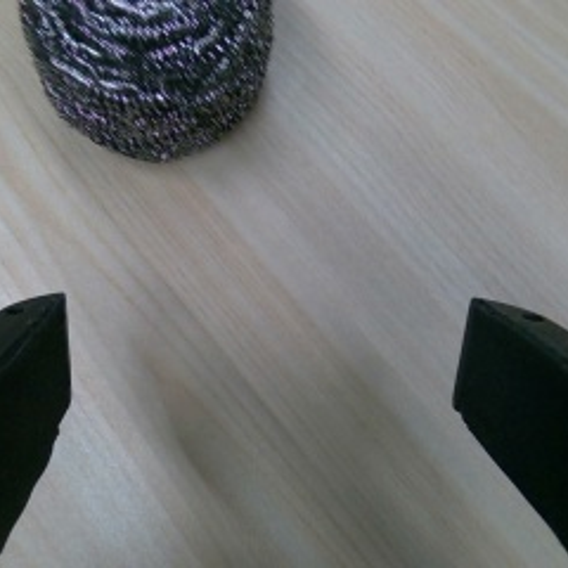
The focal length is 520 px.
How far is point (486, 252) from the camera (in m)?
0.13
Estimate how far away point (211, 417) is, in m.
0.13
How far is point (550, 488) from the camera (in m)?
0.07
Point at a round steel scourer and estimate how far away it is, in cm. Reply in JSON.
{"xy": [152, 65], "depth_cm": 11.1}
